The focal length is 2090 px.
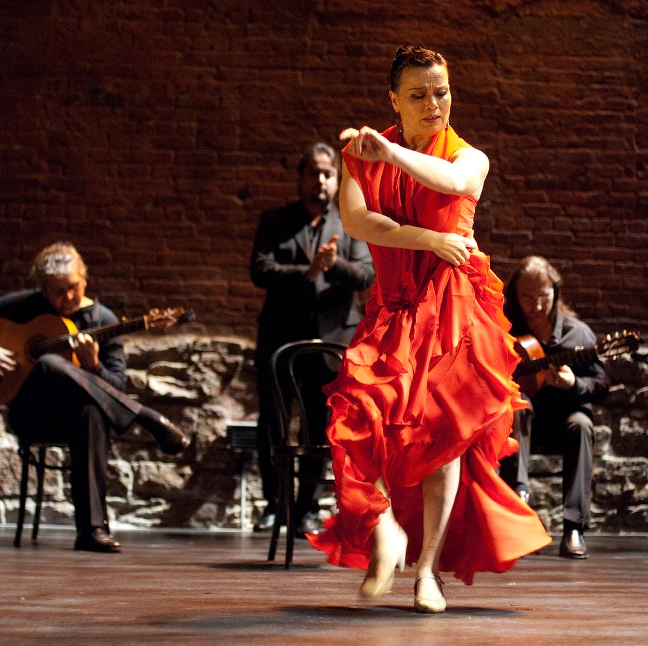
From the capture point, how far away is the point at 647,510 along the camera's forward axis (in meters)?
11.2

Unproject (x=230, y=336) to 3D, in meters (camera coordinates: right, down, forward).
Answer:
(-0.51, 0.07, 11.41)

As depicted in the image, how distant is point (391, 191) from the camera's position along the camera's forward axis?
16.2ft

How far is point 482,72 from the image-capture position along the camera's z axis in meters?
11.6

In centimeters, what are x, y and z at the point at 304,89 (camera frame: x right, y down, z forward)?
(-11, -129, 1152)

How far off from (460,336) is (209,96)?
6916 millimetres

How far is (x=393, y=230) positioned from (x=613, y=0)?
7189 millimetres

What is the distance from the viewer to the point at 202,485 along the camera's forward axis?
11.2 m

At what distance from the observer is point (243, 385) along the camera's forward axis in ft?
37.3

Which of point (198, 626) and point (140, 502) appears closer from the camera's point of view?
point (198, 626)

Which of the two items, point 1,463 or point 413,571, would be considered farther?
point 1,463

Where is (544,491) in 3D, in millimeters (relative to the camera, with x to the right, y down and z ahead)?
(1181, 901, 11180)

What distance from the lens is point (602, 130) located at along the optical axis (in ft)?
38.1

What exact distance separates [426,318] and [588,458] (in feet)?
13.5

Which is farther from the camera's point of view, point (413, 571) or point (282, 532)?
point (282, 532)

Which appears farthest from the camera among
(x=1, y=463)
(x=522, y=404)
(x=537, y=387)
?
(x=1, y=463)

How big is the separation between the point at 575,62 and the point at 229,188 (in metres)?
2.04

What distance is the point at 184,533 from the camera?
10.4 metres

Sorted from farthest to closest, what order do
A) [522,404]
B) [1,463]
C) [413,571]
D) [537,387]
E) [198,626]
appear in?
[1,463] > [537,387] > [413,571] > [522,404] > [198,626]

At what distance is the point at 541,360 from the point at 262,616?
445cm

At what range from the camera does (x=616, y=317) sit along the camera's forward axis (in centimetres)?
1148

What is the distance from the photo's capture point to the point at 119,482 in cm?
1112

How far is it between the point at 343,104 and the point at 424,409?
22.8 ft
